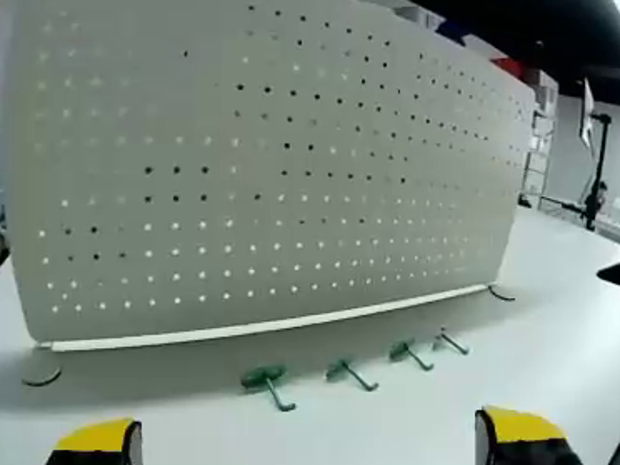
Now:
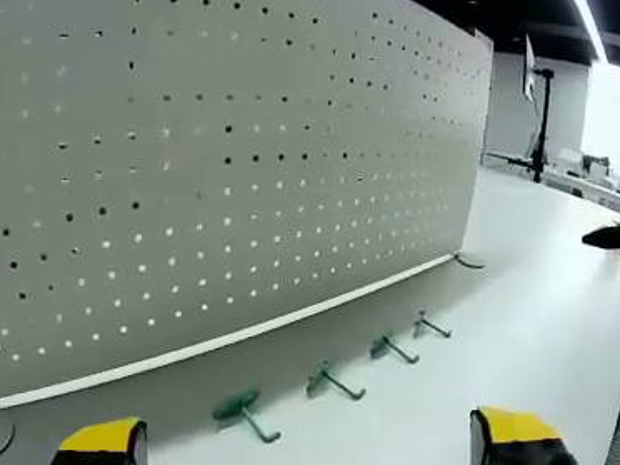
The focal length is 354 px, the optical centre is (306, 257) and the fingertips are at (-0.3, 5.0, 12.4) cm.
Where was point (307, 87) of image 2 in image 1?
[361, 117]
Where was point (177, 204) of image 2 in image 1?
[239, 202]
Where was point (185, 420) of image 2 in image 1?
[212, 384]
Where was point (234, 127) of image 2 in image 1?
[292, 144]
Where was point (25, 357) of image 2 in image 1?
[87, 309]
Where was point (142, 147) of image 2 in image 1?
[213, 151]
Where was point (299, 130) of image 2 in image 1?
[350, 154]
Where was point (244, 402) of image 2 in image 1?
[270, 375]
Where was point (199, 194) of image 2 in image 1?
[258, 196]
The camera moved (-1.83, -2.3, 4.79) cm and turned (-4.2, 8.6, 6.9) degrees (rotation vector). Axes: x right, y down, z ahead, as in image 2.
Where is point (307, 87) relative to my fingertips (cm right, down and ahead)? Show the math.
Match in image 1: (361, 117)
Lens distortion: too large to triangulate
Depth ≈ 29.0 cm
Right of the camera ≈ 0.1 cm
Down from the camera ≈ -15.1 cm
Offset = (right, down, depth) - fingertips = (0.1, -15.1, 29.0) - (-0.3, 5.0, 12.4) = (0.4, -20.1, 16.6) cm
Between the fingers? no
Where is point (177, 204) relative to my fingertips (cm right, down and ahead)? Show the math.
Match in image 1: (239, 202)
Lens distortion: too large to triangulate
Depth ≈ 26.1 cm
Right of the camera ≈ -10.1 cm
Down from the camera ≈ -4.1 cm
Offset = (right, down, depth) - fingertips = (-10.1, -4.1, 26.1) - (-0.3, 5.0, 12.4) = (-9.8, -9.1, 13.7) cm
Between the fingers? no
